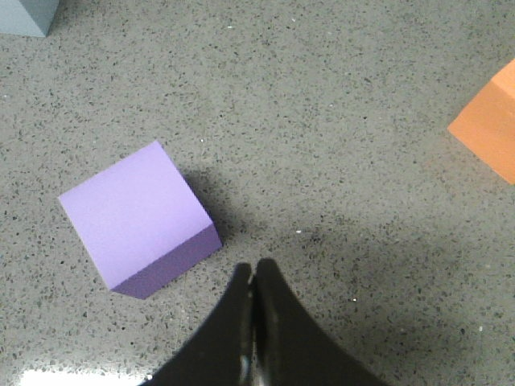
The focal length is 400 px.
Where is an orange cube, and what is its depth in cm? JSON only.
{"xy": [484, 125], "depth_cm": 26.3}
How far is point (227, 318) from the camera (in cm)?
8.3
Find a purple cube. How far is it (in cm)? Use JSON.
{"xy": [143, 228], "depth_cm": 20.7}
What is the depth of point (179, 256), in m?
0.22
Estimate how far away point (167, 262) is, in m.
0.22
